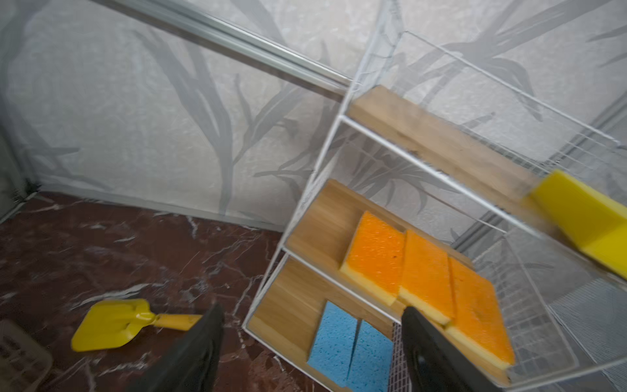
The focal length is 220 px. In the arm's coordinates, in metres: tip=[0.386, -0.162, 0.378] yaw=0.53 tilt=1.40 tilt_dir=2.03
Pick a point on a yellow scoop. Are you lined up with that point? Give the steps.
Yellow scoop: at (112, 324)
Spot straight below the gripper: below the picture
Offset right in the picture: about -0.183 m
Offset up in the picture: about 0.114 m
Picture right, in the arm's axes = (cos(yaw), sin(yaw)) = (cos(0.53), sin(0.53)) = (0.863, 0.506)
Picture up, in the arm's axes = (-sin(yaw), cos(yaw)) = (-0.506, 0.863)
Move = offset right * picture right + offset up * picture up = -0.183 * (0.863, 0.506) + 0.114 * (-0.506, 0.863) = (-0.216, 0.006) m
Goal = tip + move = (0.386, -0.162) + (-0.216, 0.006) = (0.170, -0.156) m
Length of the move = sqrt((-0.216)^2 + 0.006^2) = 0.216 m
Lined up (within 0.02 m)? 0.216 >= 0.02, so no
